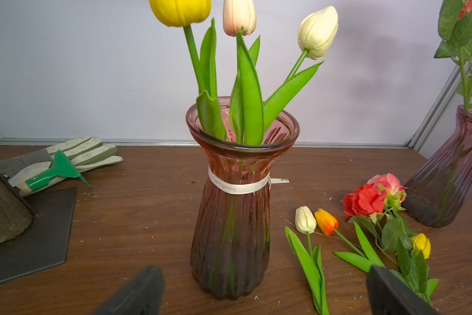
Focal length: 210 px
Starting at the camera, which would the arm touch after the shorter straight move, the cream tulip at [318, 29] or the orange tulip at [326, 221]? the cream tulip
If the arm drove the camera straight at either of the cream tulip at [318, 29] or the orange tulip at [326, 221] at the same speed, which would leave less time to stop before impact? the cream tulip
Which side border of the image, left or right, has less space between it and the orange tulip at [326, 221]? right
